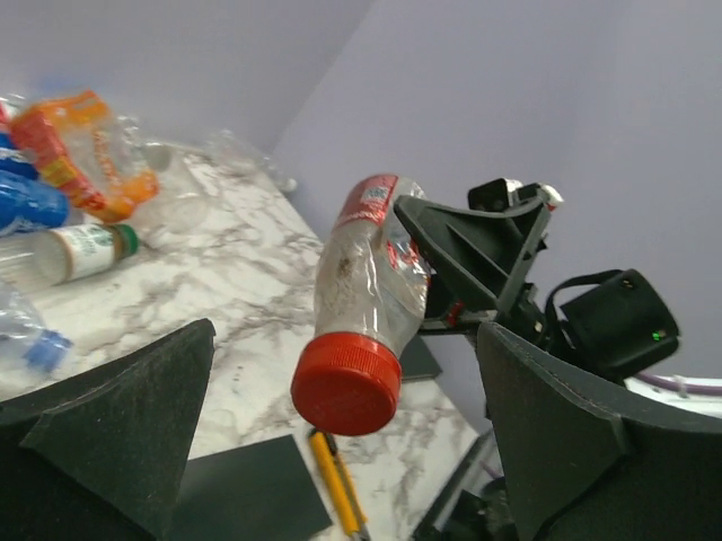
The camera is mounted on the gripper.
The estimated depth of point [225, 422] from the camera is 46 cm.
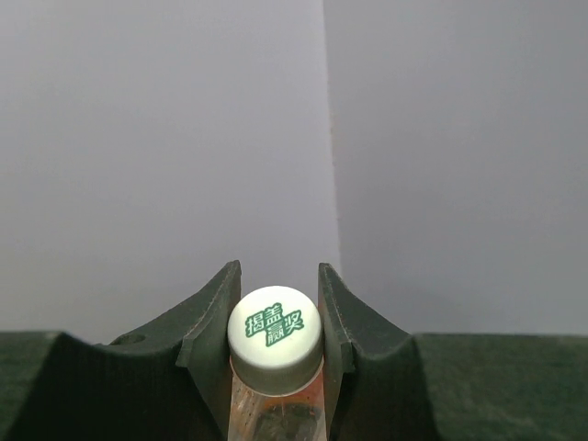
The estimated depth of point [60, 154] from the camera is 31 cm.
